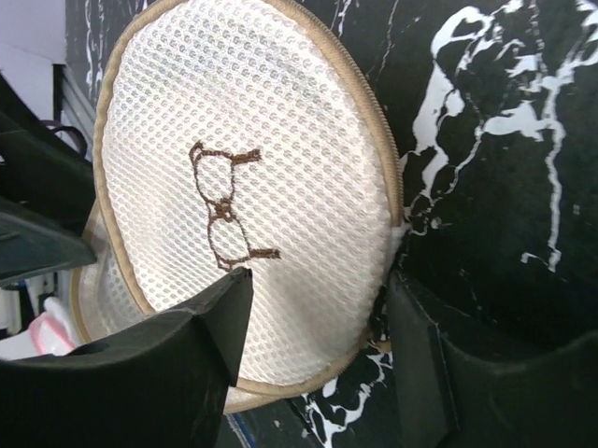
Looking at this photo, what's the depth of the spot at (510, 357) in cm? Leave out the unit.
6.1

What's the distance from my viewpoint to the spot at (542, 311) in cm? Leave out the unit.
12.1

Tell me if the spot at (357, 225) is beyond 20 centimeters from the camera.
no

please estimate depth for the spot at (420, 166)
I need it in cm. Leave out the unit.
15.1

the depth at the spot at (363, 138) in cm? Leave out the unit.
12.7

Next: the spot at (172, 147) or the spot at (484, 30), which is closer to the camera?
spot at (484, 30)

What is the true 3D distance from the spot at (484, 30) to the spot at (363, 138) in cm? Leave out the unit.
5.4

